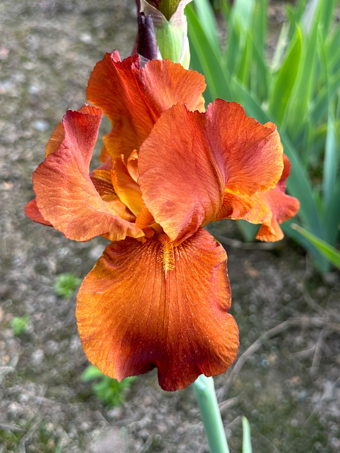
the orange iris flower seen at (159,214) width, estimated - 10.8 centimetres
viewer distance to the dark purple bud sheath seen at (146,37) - 23.2 centimetres
